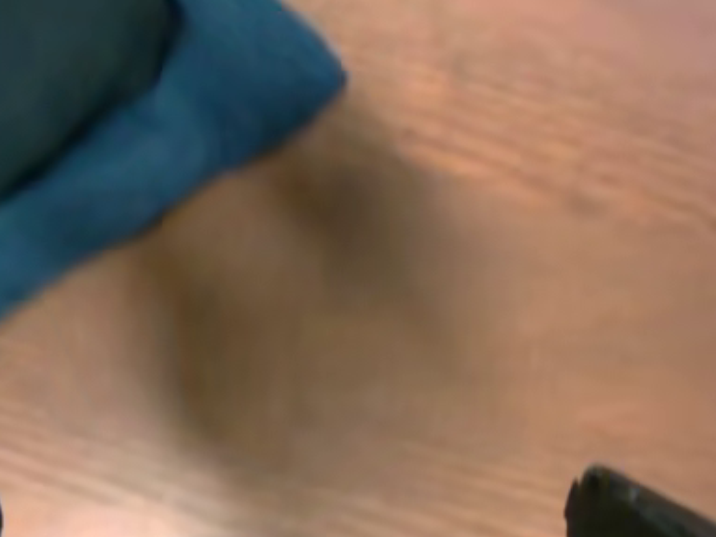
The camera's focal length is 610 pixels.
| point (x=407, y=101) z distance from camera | 0.332 m |
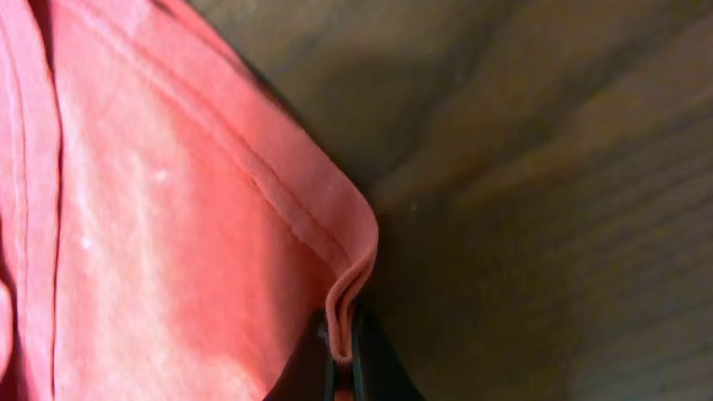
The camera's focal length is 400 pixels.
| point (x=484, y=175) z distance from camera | 0.090 m |
